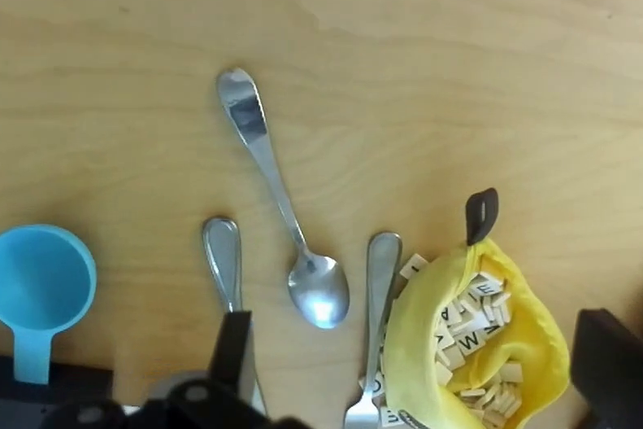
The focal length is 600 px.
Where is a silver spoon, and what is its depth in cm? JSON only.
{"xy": [317, 282], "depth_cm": 42.8}
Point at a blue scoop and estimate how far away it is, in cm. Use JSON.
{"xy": [38, 280], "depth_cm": 41.0}
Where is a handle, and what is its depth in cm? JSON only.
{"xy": [385, 243], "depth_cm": 42.7}
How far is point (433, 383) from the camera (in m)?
0.402
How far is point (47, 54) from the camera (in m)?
0.373
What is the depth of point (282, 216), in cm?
42.0
